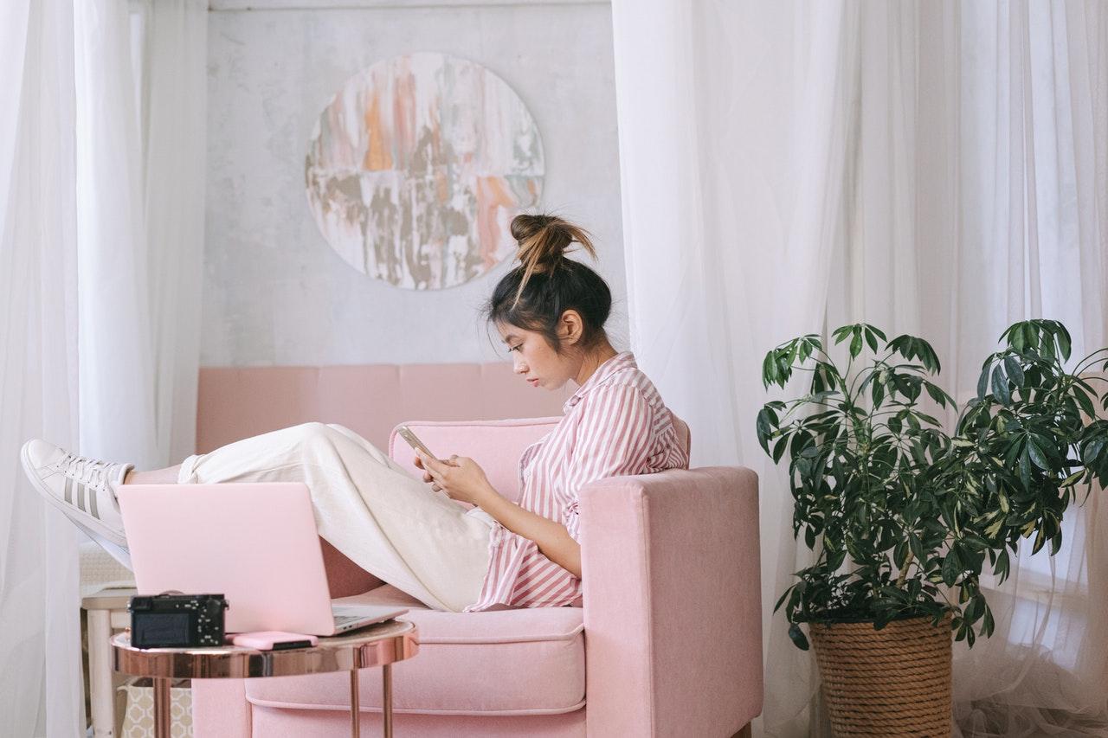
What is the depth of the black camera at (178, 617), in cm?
380.9
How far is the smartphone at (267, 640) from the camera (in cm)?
381.9
